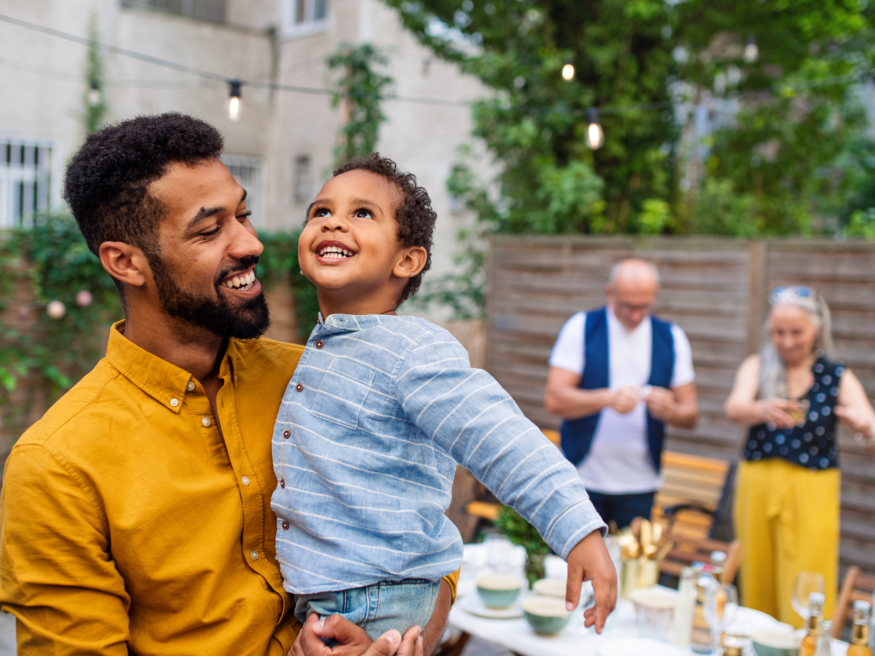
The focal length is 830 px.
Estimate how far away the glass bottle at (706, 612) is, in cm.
273.4
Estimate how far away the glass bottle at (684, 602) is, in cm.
277.7
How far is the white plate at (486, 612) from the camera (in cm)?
301.4
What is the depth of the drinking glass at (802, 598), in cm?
281.6
